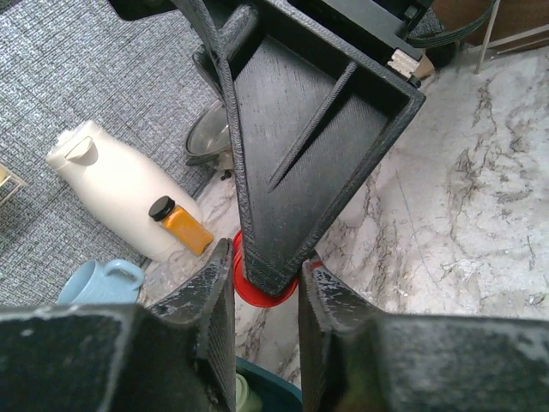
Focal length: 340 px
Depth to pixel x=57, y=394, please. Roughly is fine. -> 30 mm.
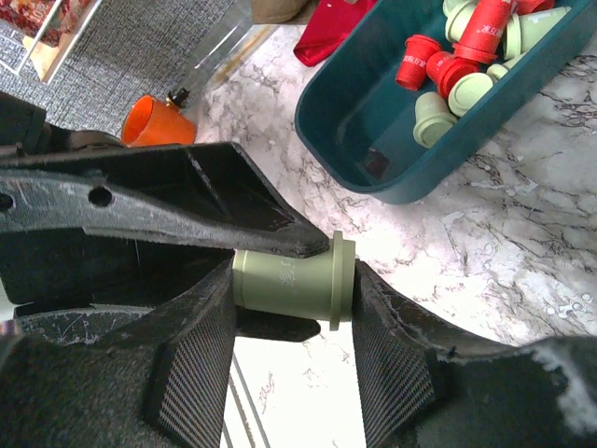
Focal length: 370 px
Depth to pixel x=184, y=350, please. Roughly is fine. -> 76 mm.
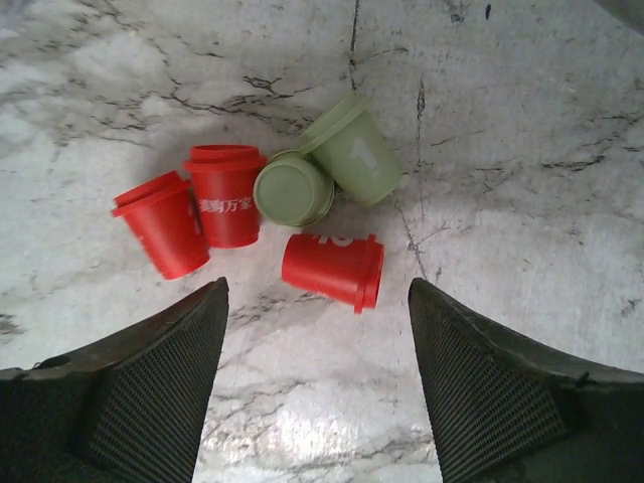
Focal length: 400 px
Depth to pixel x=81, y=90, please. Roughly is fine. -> 190 mm.
